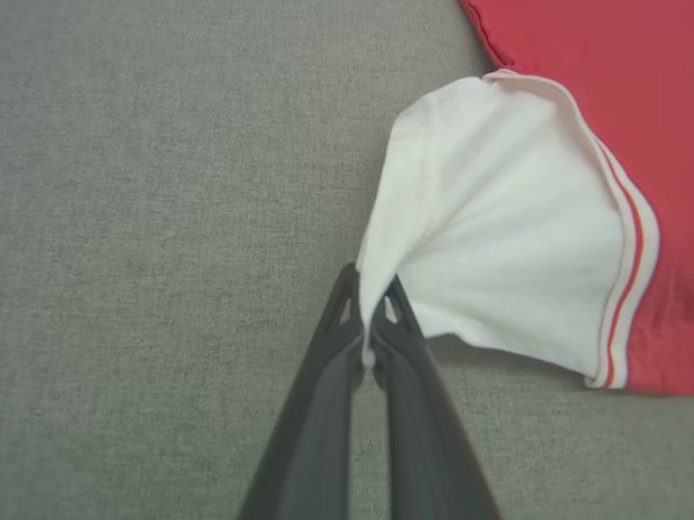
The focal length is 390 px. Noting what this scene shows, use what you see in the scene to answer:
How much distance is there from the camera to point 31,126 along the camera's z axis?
0.180m

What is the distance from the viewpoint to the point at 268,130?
190mm

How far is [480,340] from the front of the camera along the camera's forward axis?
0.152 meters

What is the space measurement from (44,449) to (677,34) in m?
0.443

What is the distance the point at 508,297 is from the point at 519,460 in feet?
0.203

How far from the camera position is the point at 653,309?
0.163 metres

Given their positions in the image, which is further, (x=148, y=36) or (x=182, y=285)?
(x=148, y=36)

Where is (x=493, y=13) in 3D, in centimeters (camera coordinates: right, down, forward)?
(9.9, -16.6, 25.1)

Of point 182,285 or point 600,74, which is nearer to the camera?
point 182,285

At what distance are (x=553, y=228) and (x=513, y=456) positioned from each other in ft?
0.294

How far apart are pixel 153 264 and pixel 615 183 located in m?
0.196

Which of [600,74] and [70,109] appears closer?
[70,109]

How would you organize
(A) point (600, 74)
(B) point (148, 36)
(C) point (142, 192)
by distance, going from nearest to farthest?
(C) point (142, 192) → (B) point (148, 36) → (A) point (600, 74)

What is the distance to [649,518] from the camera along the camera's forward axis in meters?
0.144

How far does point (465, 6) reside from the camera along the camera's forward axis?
0.829 ft

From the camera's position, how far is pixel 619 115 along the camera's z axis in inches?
8.81

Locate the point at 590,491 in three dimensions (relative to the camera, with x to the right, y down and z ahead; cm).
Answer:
(9.3, 8.9, 14.5)

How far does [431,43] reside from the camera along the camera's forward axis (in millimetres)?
233

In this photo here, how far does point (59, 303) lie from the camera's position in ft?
0.482

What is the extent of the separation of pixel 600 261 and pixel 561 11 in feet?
0.720

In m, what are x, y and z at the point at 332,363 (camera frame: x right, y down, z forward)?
(-0.003, 0.020, 0.074)

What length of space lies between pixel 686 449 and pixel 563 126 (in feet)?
0.483

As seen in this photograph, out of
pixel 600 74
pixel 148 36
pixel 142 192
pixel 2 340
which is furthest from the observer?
pixel 600 74
